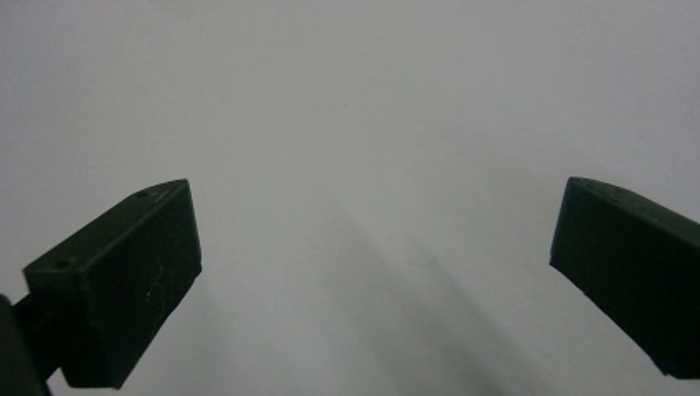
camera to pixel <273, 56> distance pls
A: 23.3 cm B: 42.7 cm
A: 23.3 cm
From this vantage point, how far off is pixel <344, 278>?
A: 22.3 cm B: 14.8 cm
B: 14.8 cm
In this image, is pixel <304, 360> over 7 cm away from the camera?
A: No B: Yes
B: Yes
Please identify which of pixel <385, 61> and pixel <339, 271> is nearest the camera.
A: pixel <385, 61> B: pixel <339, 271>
B: pixel <339, 271>
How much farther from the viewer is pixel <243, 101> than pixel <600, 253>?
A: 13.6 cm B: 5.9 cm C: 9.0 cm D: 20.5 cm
A: 13.6 cm
